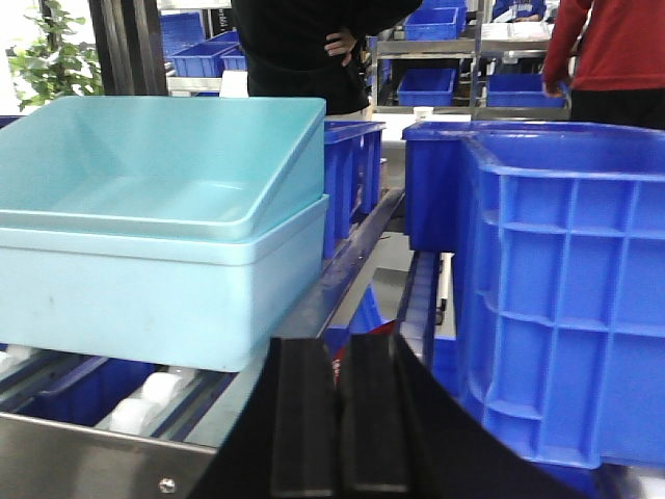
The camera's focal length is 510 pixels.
What's the depth to the dark blue crates at x=561, y=282?
Answer:
0.273 m
Which has the lower depth value, pixel x=112, y=166 or pixel x=641, y=241?
Answer:
Pixel x=641, y=241
How far is the dark blue crates at x=561, y=282 to pixel x=211, y=289?
Answer:
0.230 m
how far away is pixel x=184, y=178 from the camera in this shot
Answer:
0.602 m
distance camera pixel x=164, y=267
Answer:
0.370 m
Need depth of pixel x=484, y=172 from the camera.
Answer:
0.289 m
